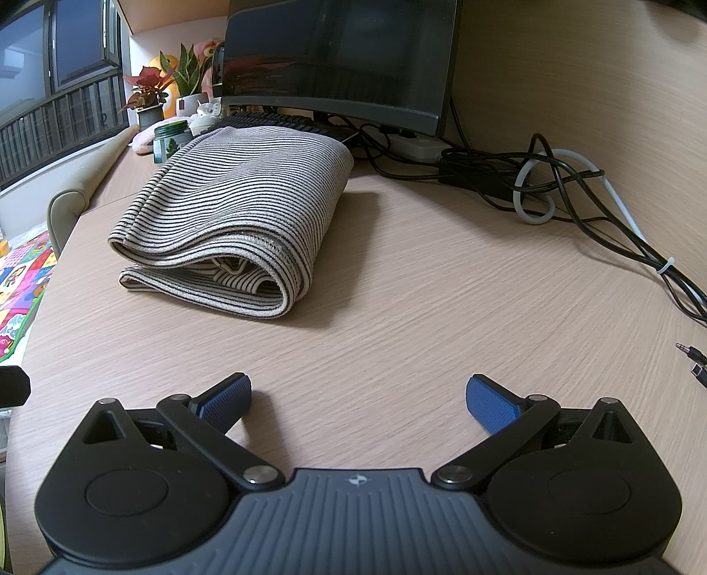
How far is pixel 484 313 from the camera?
7.63 inches

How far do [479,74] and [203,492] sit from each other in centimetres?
47.3

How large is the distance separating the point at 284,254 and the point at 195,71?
1.24m

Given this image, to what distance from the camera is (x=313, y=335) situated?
17.9 cm

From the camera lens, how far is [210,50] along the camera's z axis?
0.93 meters

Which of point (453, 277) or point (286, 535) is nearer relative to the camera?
point (286, 535)

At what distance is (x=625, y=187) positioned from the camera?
0.25m

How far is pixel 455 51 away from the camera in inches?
7.09

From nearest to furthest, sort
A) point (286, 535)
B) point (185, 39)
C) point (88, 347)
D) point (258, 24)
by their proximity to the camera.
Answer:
1. point (286, 535)
2. point (88, 347)
3. point (258, 24)
4. point (185, 39)

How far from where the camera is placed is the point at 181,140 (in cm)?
45.2

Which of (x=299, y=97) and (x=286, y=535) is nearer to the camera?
(x=286, y=535)

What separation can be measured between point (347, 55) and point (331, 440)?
32.5 centimetres

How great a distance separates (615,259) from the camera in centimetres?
25.3

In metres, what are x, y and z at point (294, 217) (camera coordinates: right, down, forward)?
(-0.034, -0.040, 0.179)

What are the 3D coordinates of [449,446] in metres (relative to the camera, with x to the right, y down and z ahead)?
(0.039, 0.065, 0.124)

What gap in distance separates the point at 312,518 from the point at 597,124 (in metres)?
0.40

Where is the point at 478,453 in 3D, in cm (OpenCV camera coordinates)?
(2.6, 3.4, 6.1)

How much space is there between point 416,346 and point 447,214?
181 mm

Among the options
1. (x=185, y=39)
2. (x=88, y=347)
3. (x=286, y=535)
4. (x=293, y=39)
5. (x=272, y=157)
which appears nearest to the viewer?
(x=286, y=535)

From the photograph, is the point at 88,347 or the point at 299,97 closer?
the point at 88,347

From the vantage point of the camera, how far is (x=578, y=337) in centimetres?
17.6

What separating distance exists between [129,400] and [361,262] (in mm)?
176

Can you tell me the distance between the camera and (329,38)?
0.928 feet
